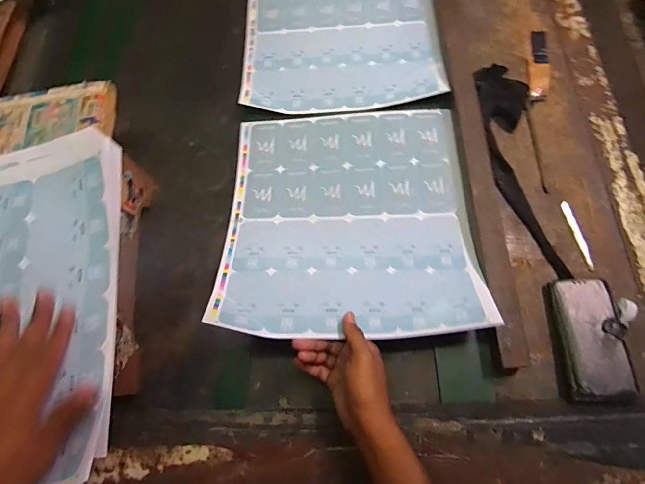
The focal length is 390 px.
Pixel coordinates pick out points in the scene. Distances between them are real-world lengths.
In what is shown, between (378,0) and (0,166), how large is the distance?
0.681 metres

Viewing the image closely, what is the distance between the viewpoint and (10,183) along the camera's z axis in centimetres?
49.5

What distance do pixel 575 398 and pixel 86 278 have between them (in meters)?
0.585

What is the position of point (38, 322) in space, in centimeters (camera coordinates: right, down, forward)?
(-25.6, 7.2, 37.6)

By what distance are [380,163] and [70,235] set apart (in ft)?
1.412

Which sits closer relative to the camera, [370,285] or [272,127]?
[370,285]

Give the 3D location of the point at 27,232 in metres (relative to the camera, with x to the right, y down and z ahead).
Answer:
(-0.330, -0.011, 0.467)

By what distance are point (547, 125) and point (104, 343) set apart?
69.8 centimetres

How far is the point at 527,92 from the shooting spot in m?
0.642

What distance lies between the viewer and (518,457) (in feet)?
1.457

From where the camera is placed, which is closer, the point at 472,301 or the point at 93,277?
the point at 93,277

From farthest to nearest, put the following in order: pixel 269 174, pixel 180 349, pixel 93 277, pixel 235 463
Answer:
pixel 269 174 > pixel 180 349 > pixel 235 463 > pixel 93 277

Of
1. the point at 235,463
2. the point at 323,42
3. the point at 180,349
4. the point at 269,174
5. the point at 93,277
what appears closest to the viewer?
the point at 93,277

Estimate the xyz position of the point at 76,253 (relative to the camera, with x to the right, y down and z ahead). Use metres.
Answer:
(-0.268, 0.012, 0.451)

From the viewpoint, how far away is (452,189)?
1.958ft

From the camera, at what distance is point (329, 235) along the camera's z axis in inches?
22.70

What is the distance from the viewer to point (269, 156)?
65.8 cm

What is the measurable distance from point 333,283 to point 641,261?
1.481 ft

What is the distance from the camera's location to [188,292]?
23.37 inches

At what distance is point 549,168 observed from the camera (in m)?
0.604

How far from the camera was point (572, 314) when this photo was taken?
0.496m

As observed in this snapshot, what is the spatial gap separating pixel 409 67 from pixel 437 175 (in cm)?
22.6
